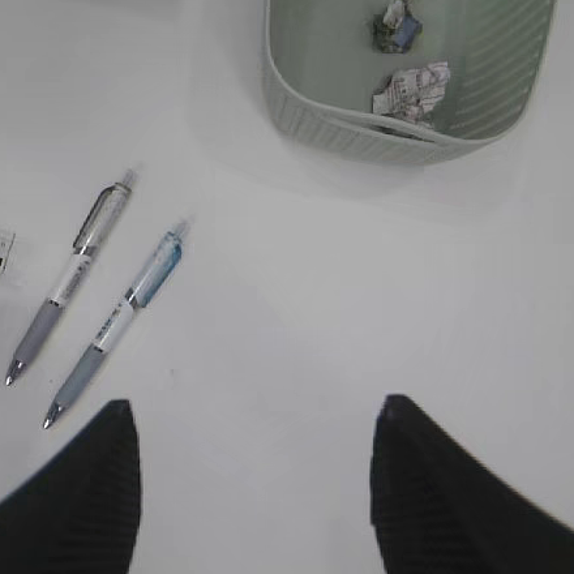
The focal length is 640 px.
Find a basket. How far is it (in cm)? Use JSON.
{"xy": [325, 71], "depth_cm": 43.6}
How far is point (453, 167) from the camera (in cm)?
43.9
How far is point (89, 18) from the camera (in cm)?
42.4
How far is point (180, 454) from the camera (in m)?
0.398
